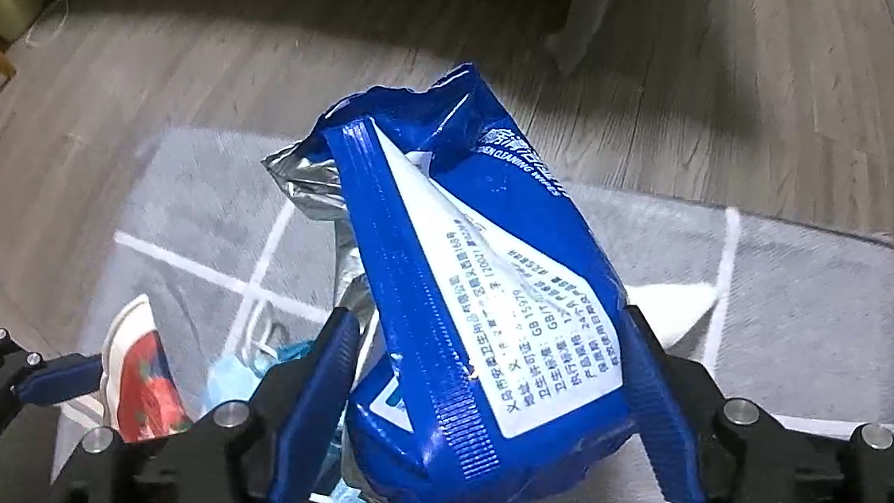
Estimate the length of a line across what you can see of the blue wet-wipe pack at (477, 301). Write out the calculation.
Physical size: about 6.4 cm
Opposite edges: (366, 330), (612, 268)
Apparent size = sqrt((612 - 366)^2 + (330 - 268)^2) = 254 px
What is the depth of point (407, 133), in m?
0.163
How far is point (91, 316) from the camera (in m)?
0.254
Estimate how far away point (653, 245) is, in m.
0.246
